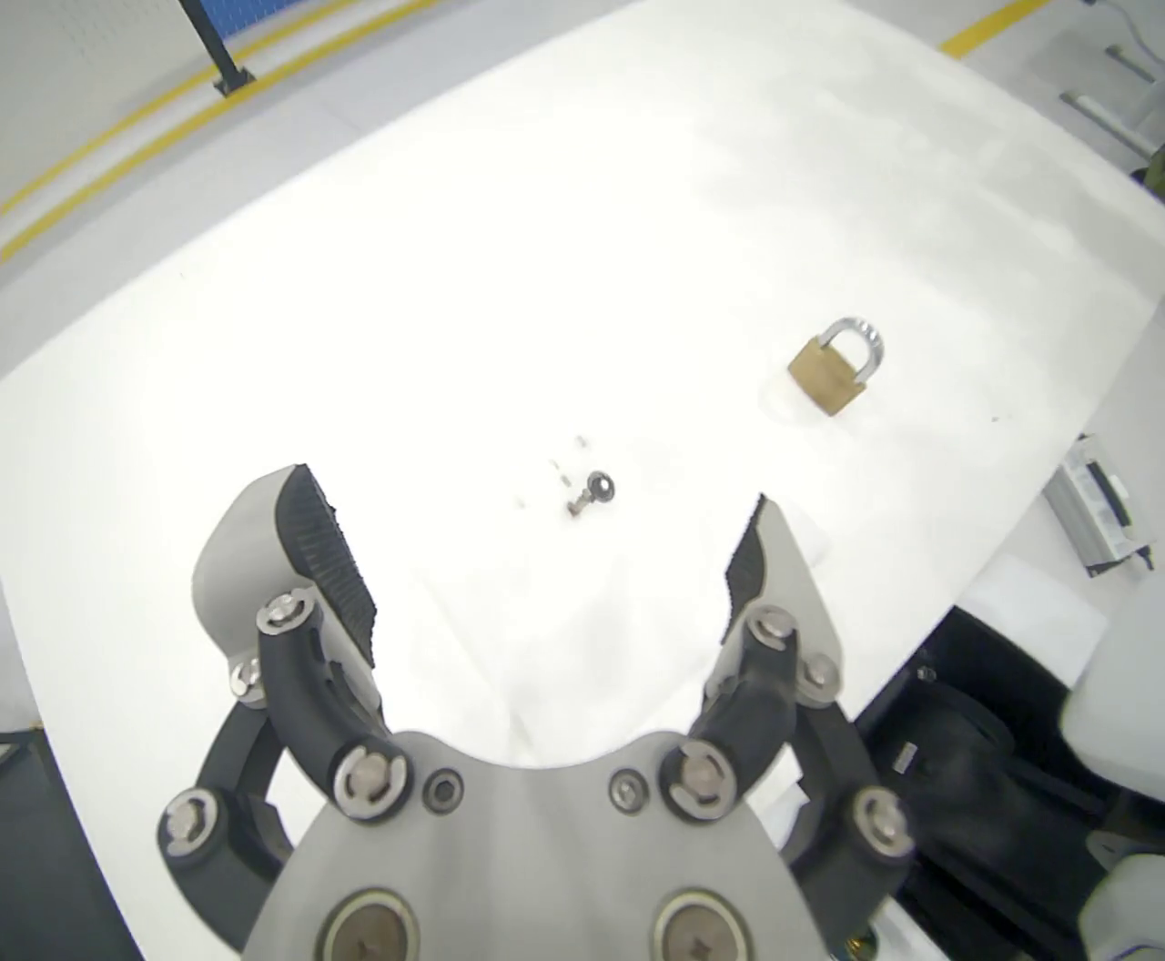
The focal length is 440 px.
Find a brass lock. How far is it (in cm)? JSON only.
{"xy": [829, 372], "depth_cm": 26.7}
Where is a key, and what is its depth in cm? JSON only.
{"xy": [598, 489], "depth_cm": 27.2}
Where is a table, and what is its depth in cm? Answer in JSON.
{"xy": [409, 274], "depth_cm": 34.1}
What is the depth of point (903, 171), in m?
0.358
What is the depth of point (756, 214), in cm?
34.6
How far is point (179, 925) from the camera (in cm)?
21.2
